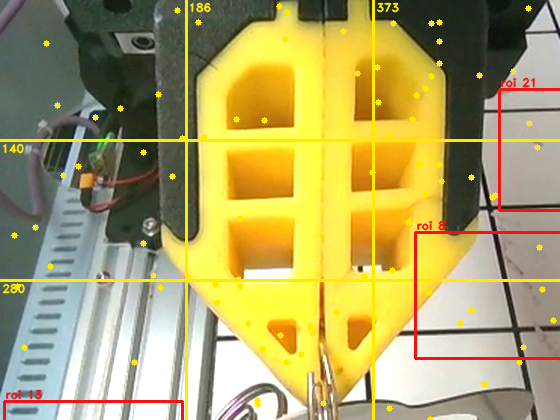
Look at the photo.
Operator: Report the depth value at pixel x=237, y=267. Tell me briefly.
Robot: It's roughly 10 cm from the lens.
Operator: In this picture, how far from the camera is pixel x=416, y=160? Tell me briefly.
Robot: Estimated at 9 cm.
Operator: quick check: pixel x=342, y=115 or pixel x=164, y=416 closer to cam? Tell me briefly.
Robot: Going with pixel x=342, y=115.
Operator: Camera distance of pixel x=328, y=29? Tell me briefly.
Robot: I'd say 9 cm.
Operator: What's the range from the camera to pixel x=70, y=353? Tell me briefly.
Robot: It's roughly 39 cm from the lens.
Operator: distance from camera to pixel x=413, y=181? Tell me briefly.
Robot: I'd say 10 cm.
